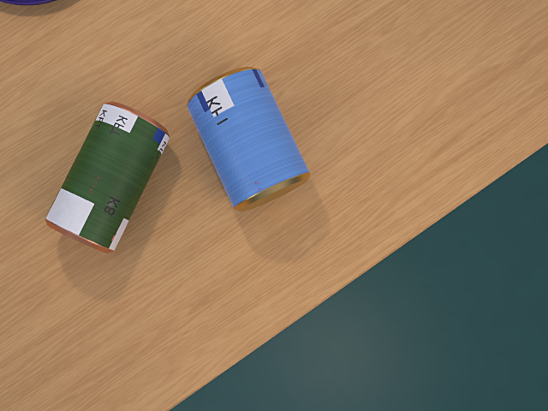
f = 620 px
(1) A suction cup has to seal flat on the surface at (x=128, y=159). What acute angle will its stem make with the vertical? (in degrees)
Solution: 29
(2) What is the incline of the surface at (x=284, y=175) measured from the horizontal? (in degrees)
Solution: 18
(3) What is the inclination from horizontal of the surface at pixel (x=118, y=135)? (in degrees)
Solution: 0
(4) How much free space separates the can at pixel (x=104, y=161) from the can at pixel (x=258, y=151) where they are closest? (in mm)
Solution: 25
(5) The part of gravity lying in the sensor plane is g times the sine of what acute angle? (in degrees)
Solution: 8
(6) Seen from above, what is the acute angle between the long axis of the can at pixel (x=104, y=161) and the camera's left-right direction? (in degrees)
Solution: 65
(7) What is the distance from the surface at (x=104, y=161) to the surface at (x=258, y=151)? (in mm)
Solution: 129
